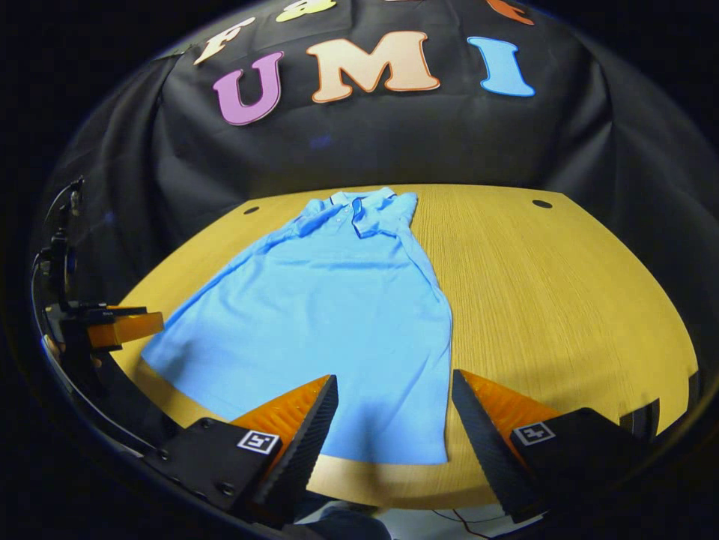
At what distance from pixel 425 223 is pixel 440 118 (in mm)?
391

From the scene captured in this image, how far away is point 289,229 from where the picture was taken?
1.536 ft

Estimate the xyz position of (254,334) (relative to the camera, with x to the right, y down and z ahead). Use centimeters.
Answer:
(-13.5, 8.9, 27.2)

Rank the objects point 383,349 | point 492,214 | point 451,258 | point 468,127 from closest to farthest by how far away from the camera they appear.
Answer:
point 383,349
point 451,258
point 492,214
point 468,127

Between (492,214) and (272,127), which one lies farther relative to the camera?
(272,127)

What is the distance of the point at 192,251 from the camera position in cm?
54.8

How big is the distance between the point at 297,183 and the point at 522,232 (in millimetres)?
673

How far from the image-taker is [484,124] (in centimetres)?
48.5

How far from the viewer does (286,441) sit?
2.72 inches

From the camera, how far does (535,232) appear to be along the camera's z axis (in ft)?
1.16

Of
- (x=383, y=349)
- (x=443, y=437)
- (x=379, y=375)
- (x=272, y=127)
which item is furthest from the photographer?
(x=272, y=127)

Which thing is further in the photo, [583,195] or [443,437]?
[583,195]

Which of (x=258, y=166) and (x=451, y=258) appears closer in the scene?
(x=451, y=258)

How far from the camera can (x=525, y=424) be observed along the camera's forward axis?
0.06 meters

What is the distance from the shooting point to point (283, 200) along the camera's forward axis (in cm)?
71.7

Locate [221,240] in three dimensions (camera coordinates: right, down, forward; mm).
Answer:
(-368, -89, 554)

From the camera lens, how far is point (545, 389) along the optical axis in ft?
0.47

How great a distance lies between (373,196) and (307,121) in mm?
362

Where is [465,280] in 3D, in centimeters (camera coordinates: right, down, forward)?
(13.6, 1.6, 28.6)

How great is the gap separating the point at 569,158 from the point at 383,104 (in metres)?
0.62

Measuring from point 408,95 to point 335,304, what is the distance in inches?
25.05

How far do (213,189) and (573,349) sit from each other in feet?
3.34

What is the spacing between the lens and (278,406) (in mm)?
99
